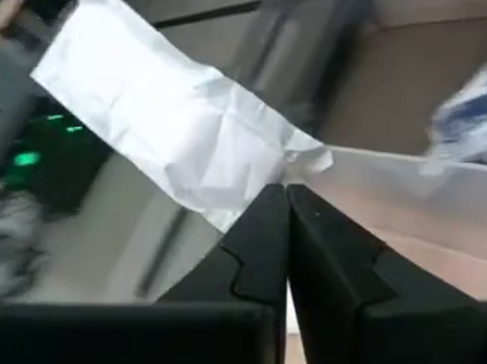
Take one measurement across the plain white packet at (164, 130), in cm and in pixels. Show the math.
True span ≈ 3.5 cm
Endpoints: (139, 167), (211, 67)
Apparent span = √((211 - 139)² + (167 - 67)²) = 123 px
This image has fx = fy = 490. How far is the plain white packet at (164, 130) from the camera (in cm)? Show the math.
Distance = focal length · true span / apparent span = 490 · 3.5 / 123 = 13.9 cm
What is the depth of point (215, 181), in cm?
12.7
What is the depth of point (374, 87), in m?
0.32
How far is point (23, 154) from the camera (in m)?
2.13
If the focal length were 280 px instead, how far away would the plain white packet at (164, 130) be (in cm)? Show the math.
Distance = focal length · true span / apparent span = 280 · 3.5 / 123 = 8.0 cm
